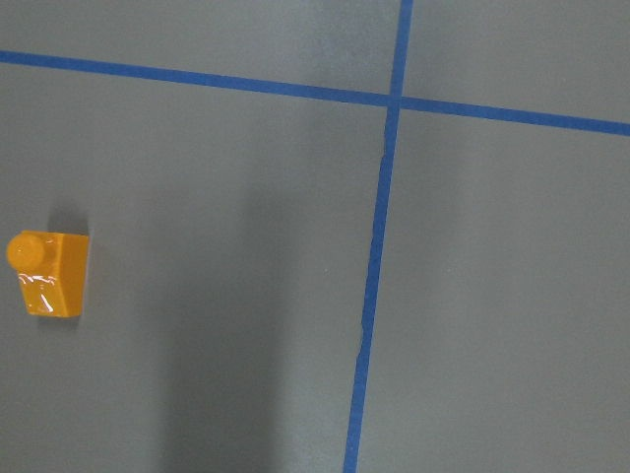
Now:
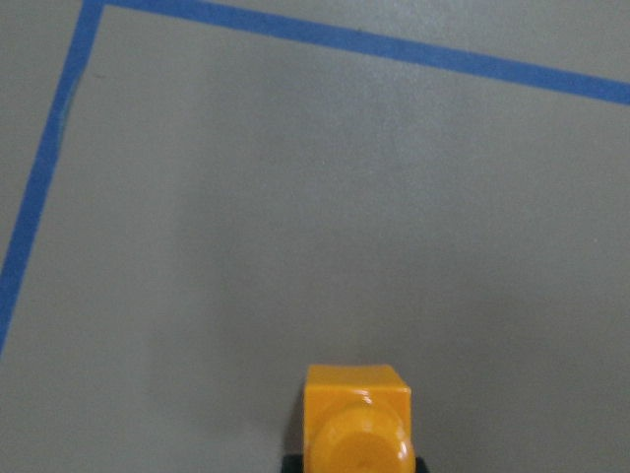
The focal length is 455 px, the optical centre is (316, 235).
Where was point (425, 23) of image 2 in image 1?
[89, 47]
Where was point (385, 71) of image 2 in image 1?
[69, 76]
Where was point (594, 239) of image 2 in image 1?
[178, 156]
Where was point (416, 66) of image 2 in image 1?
[85, 72]
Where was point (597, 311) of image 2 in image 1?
[179, 192]
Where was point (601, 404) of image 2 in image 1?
[181, 237]
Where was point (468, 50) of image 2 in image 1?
[112, 60]
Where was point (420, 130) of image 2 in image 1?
[88, 106]
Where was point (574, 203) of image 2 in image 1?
[168, 138]
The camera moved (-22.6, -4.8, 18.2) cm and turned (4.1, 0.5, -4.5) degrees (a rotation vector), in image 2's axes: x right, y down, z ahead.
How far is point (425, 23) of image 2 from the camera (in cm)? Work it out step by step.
Same point in image 1: (89, 47)
Lens distortion: small
Without the rotation = (89, 47) rotated by (-4.1, -0.5, 4.5) degrees = (104, 67)
Parallax in x = 104 - 425 = -321 px
Pixels from centre = 104 - 316 = -212 px
Depth = (focal length * move right - pixels from centre * move ahead) / parallax = (455 * (-22.6) - (-212) * 18.2) / (-321) = (-10283 - (-3858.4)) / (-321) = -6424.6 / (-321) = 20.0 cm
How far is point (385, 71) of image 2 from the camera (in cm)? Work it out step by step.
Same point in image 1: (69, 76)
Lens distortion: small
Without the rotation = (69, 76) rotated by (-4.1, -0.5, 4.5) degrees = (81, 93)
Parallax in x = 81 - 385 = -304 px
Pixels from centre = 81 - 316 = -235 px
Depth = (focal length * move right - pixels from centre * move ahead) / parallax = (455 * (-22.6) - (-235) * 18.2) / (-304) = (-10283 - (-4277)) / (-304) = -6006 / (-304) = 19.8 cm
